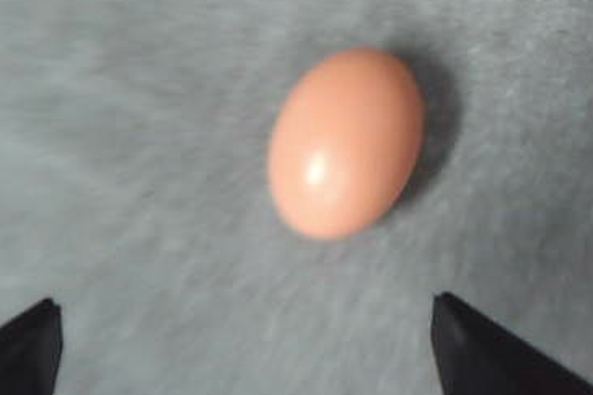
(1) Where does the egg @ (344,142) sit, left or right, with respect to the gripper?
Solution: right
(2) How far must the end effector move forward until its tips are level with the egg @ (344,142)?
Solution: 0.090 meters
